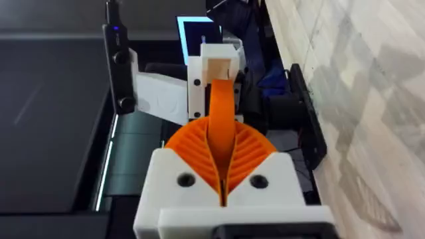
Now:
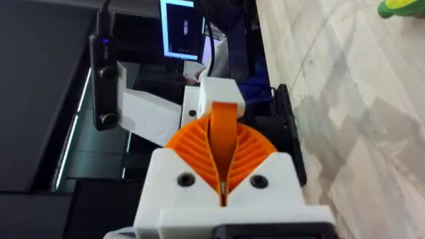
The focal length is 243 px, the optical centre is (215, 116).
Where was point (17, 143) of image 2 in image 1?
[59, 166]
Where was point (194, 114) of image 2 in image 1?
[198, 83]
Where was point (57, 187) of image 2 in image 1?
[96, 207]
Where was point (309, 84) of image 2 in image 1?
[318, 55]
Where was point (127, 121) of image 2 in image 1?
[143, 104]
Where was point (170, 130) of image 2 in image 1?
[181, 105]
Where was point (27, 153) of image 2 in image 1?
[68, 175]
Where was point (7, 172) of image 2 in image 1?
[51, 194]
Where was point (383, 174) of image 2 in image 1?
[398, 115]
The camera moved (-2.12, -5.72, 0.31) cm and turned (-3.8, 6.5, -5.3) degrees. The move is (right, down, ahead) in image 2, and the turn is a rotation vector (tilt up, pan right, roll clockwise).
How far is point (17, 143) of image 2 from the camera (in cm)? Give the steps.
Match in image 1: (59, 166)
Lens distortion: small
Corrected for the turn = (59, 166) rotated by (3.8, -6.5, 5.3) degrees = (15, 136)
Parallax in y = 136 - 143 = -7 px, too small to triangulate
Depth by eye ~ 218.1 cm
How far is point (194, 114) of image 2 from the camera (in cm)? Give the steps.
Match in image 1: (198, 83)
Lens distortion: small
Corrected for the turn = (198, 83) rotated by (3.8, -6.5, 5.3) degrees = (174, 63)
Parallax in y = 63 - 114 = -51 px
Pixels from centre = 63 - 116 = -53 px
Depth = (focal length * move down - pixels from centre * move ahead) / parallax = (243 * (-5.72) - (-53) * 0.31) / (-51) = (-1389.96 - (-16.43)) / (-51) = -1373.53 / (-51) = 26.9 cm
